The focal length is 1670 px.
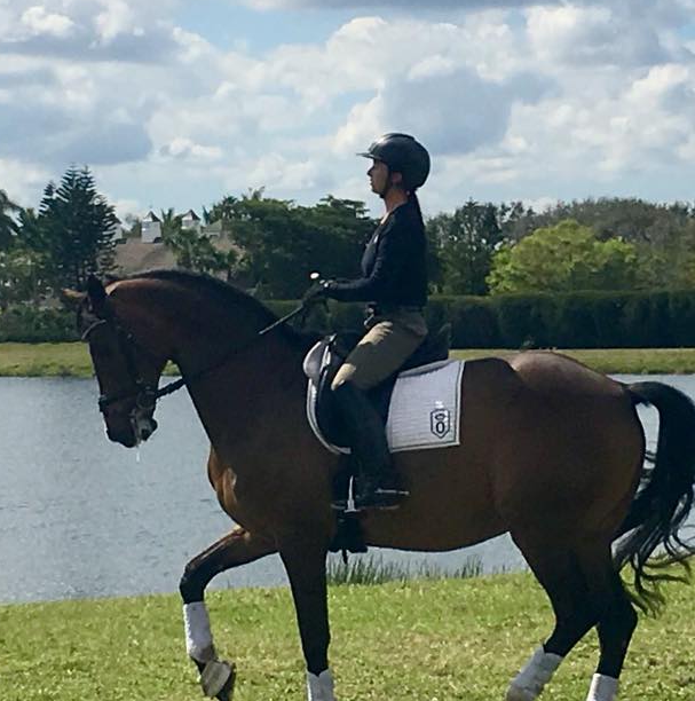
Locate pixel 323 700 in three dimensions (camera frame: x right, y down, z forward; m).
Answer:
(-0.13, 1.86, 8.79)

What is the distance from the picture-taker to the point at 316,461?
905 cm

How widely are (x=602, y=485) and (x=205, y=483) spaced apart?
21.1 metres

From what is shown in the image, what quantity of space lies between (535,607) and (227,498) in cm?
465

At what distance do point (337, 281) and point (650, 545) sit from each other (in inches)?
93.9

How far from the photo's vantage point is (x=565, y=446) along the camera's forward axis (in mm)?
8728

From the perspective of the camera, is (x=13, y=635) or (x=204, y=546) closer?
(x=13, y=635)

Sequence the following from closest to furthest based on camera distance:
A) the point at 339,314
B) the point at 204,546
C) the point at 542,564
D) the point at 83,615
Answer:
the point at 542,564
the point at 83,615
the point at 204,546
the point at 339,314

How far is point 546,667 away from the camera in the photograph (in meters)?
8.74

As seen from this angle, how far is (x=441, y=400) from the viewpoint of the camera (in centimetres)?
889

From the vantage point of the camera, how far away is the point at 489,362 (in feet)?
29.5

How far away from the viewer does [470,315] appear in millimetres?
71927

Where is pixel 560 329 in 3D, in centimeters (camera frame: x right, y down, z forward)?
(907, -90, 7088)

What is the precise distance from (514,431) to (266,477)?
1.38m

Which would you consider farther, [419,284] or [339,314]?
[339,314]

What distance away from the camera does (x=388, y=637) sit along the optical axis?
11.8 metres

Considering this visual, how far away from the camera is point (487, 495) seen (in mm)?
8947

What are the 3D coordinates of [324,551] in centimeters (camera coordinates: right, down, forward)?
(-13, 110, 908)

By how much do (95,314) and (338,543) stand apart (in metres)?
1.85

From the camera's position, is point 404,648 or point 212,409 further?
point 404,648

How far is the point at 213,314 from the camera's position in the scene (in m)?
9.43

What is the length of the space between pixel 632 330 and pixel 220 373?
205ft

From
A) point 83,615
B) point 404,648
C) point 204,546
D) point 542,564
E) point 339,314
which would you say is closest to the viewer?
point 542,564
